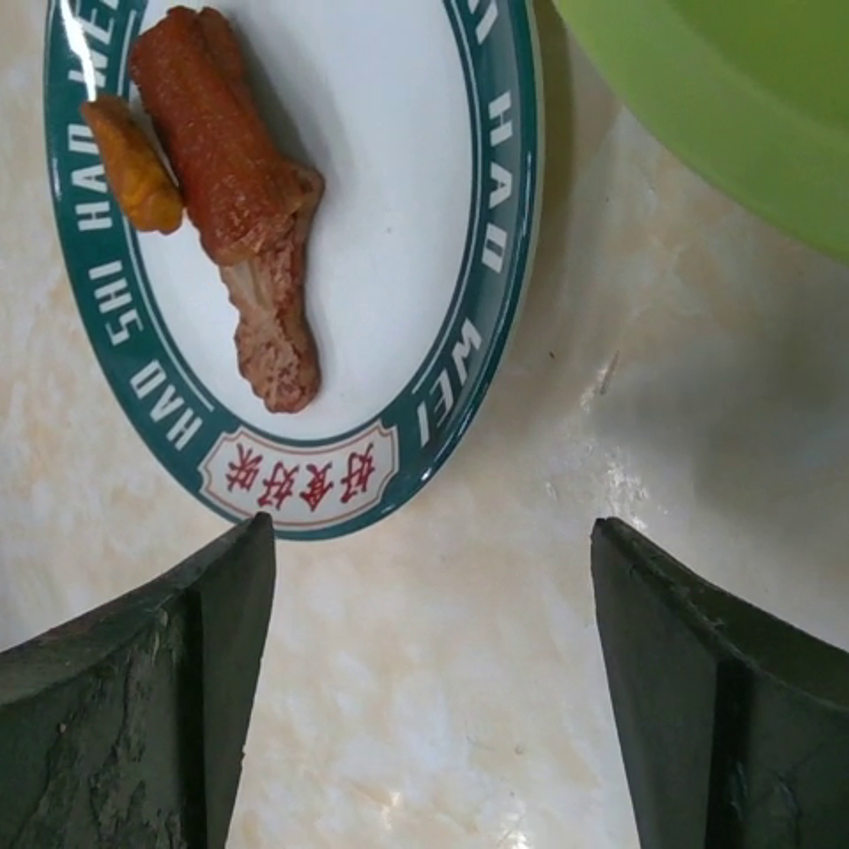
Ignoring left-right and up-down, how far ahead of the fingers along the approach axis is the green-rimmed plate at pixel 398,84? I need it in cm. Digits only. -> 9.6
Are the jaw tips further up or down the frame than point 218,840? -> up
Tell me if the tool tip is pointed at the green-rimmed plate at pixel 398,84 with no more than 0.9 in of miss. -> no
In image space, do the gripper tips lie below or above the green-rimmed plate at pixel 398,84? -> below
